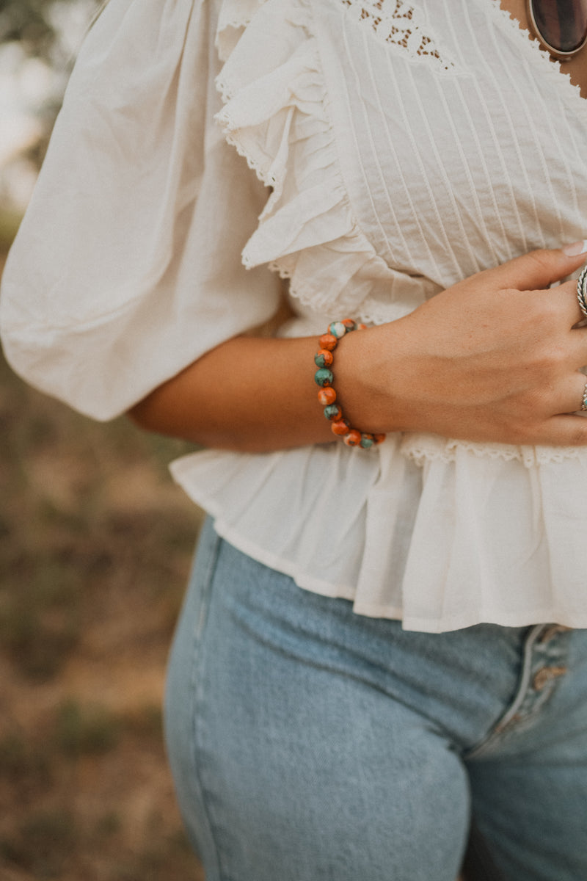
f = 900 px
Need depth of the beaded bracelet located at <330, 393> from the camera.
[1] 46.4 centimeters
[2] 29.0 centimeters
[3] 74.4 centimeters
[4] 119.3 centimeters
1
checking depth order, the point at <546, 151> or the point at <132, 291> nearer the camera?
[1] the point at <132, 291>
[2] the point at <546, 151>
2
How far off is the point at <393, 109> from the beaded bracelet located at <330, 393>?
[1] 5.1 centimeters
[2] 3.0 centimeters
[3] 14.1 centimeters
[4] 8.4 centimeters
3
